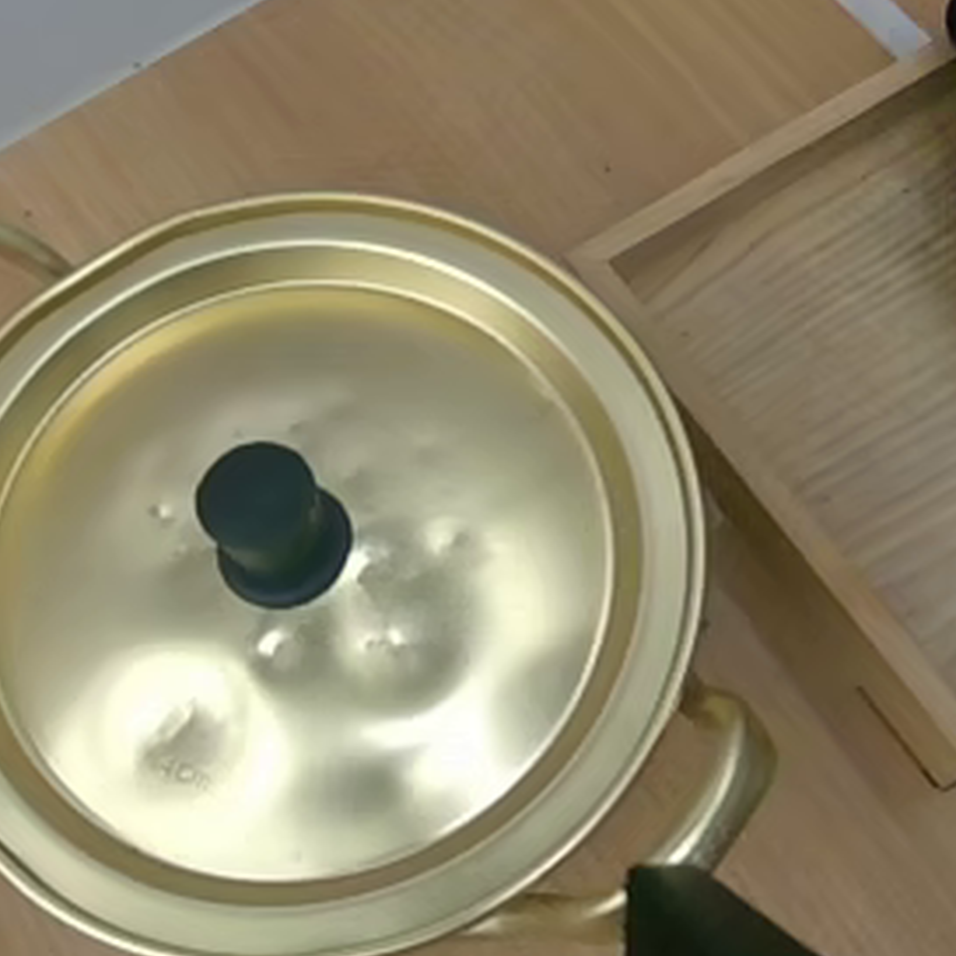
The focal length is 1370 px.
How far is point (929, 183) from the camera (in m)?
0.367
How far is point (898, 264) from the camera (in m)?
0.360
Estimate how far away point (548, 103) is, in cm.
40.4
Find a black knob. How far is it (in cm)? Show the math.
Pixel: (274, 527)
Edges: (241, 445), (309, 599)
Size in the image = sqrt((309 - 241)^2 + (599 - 445)^2) = 168 px
Physical size: about 3.3 cm
Distance from the camera = focal length * physical size / size in the image = 1370 * 3.3 / 168 = 26.9 cm
